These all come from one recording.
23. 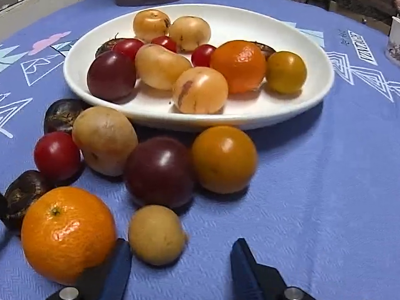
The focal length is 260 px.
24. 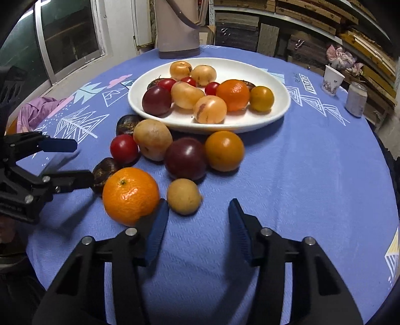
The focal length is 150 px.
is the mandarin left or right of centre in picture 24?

Left

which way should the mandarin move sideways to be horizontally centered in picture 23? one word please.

Right

